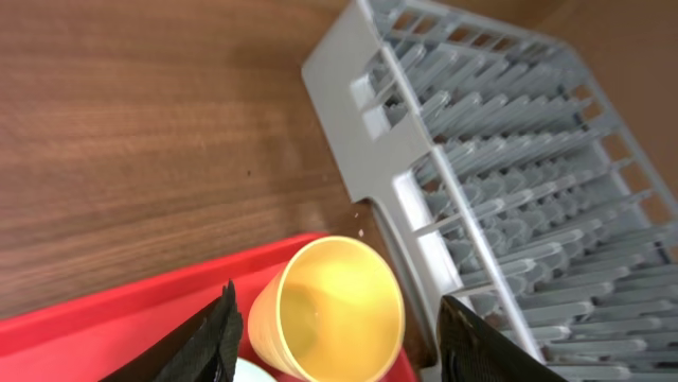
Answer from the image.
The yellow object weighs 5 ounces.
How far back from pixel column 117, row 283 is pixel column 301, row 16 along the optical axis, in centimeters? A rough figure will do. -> 19
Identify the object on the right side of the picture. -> It is a grey rack or basket with rows of prongs, like a dish rack.
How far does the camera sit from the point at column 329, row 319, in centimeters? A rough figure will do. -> 23
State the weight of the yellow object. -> 5 ounces
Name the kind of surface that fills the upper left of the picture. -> A brown wooden surface
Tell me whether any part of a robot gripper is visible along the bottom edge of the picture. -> Yes, it is.
